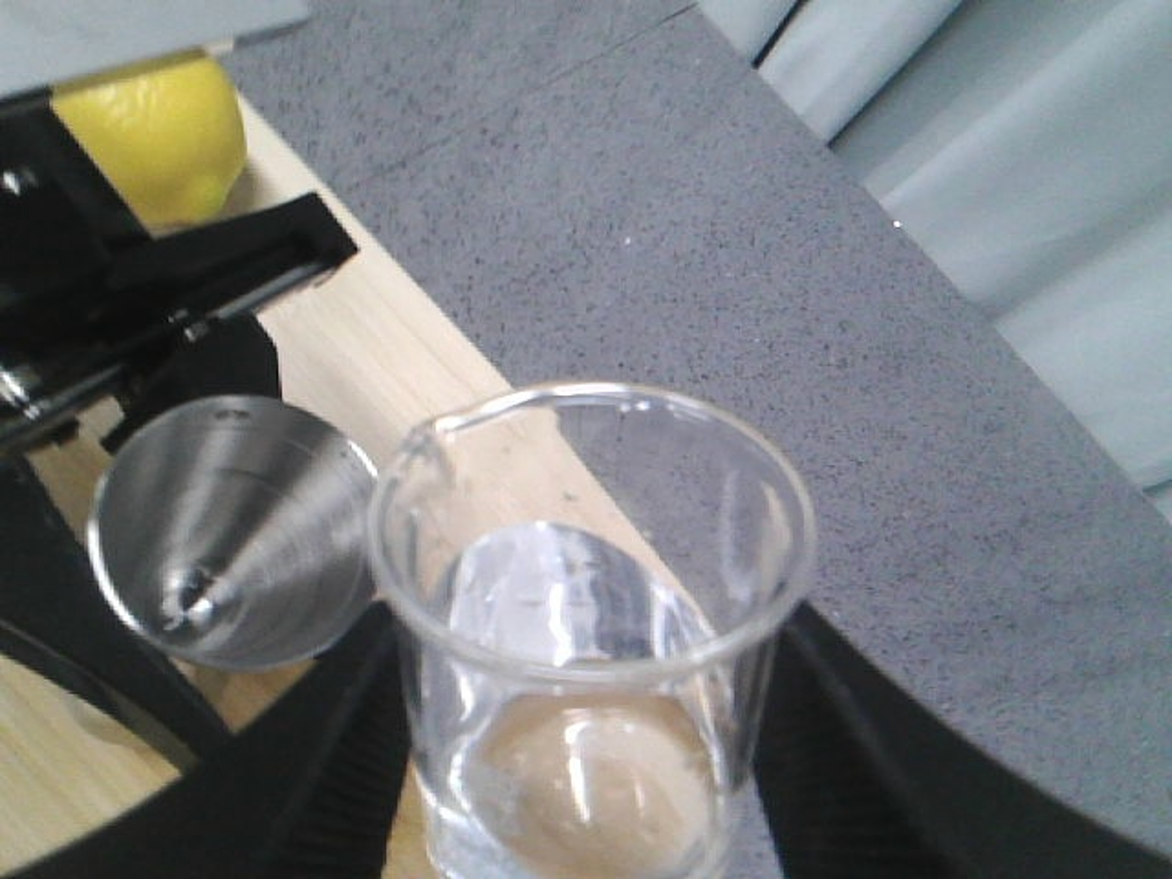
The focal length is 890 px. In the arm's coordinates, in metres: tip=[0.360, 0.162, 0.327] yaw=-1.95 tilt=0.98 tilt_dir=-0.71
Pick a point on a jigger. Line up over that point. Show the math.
Jigger: pixel (229, 508)
Spot straight below the gripper: (561, 687)
Offset right in the image ≈ -0.045 m
Offset up in the image ≈ 0.038 m
Image right, in the arm's axes = (cos(yaw), sin(yaw)) = (cos(-1.95), sin(-1.95)) = (-0.370, -0.929)
Image up, in the arm's axes = (-sin(yaw), cos(yaw)) = (0.929, -0.370)
Move = offset right × image right + offset up × image up = -0.045 × (-0.370, -0.929) + 0.038 × (0.929, -0.370) = (0.052, 0.028) m
New position = tip + move = (0.360, 0.162) + (0.052, 0.028) = (0.412, 0.190) m
Distance to move = √(0.052² + 0.028²) = 0.059 m
Lined up before the move (within 0.02 m)? 0.059 ≥ 0.02, so no
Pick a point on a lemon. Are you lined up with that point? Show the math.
Lemon: pixel (156, 123)
Spot straight below the gripper: (561, 687)
Offset right in the image ≈ -0.083 m
Offset up in the image ≈ 0.181 m
Image right, in the arm's axes = (cos(yaw), sin(yaw)) = (cos(-1.95), sin(-1.95)) = (-0.370, -0.929)
Image up, in the arm's axes = (-sin(yaw), cos(yaw)) = (0.929, -0.370)
Move = offset right × image right + offset up × image up = -0.083 × (-0.370, -0.929) + 0.181 × (0.929, -0.370) = (0.199, 0.010) m
New position = tip + move = (0.360, 0.162) + (0.199, 0.010) = (0.559, 0.172) m
Distance to move = √(0.199² + 0.010²) = 0.199 m
Lined up (within 0.02 m)? 0.199 ≥ 0.02, so no
